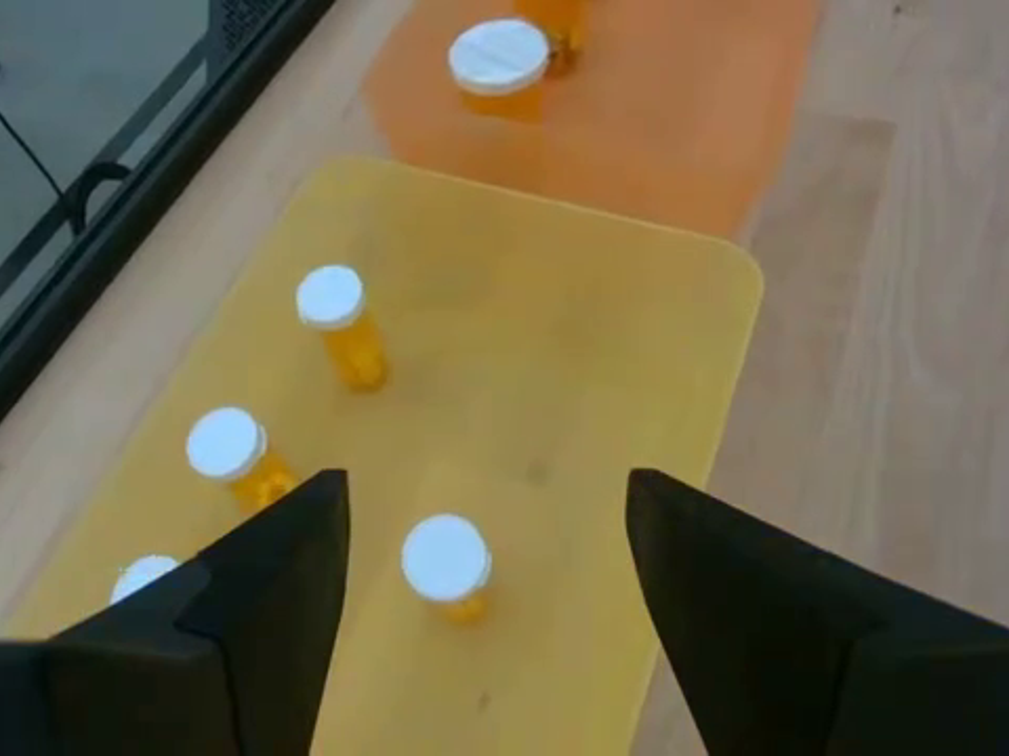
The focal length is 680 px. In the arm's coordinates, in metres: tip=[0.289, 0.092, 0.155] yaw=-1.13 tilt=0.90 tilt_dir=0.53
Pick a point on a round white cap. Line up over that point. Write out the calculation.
Round white cap: at (501, 51)
Going straight down, the gripper lands at: (513, 666)
Offset right in the picture ~ 0.012 m
Offset up in the picture ~ 0.249 m
Picture right, in the arm's axes = (cos(yaw), sin(yaw)) = (cos(-1.13), sin(-1.13)) = (0.427, -0.904)
Picture up, in the arm's axes = (-sin(yaw), cos(yaw)) = (0.904, 0.427)
Move = offset right * picture right + offset up * picture up = 0.012 * (0.427, -0.904) + 0.249 * (0.904, 0.427) = (0.230, 0.095) m
Goal = tip + move = (0.289, 0.092) + (0.230, 0.095) = (0.519, 0.187) m
Length of the move = sqrt(0.230**2 + 0.095**2) = 0.249 m
Already lined up (within 0.02 m)? 0.249 >= 0.02, so no
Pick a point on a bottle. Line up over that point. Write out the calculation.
Bottle: at (333, 313)
Going straight down, the gripper lands at: (513, 666)
Offset right in the picture ~ -0.059 m
Offset up in the picture ~ 0.115 m
Picture right, in the arm's axes = (cos(yaw), sin(yaw)) = (cos(-1.13), sin(-1.13)) = (0.427, -0.904)
Picture up, in the arm's axes = (-sin(yaw), cos(yaw)) = (0.904, 0.427)
Move = offset right * picture right + offset up * picture up = -0.059 * (0.427, -0.904) + 0.115 * (0.904, 0.427) = (0.079, 0.102) m
Goal = tip + move = (0.289, 0.092) + (0.079, 0.102) = (0.368, 0.194) m
Length of the move = sqrt(0.079**2 + 0.102**2) = 0.129 m
Already lined up (within 0.02 m)? 0.129 >= 0.02, so no
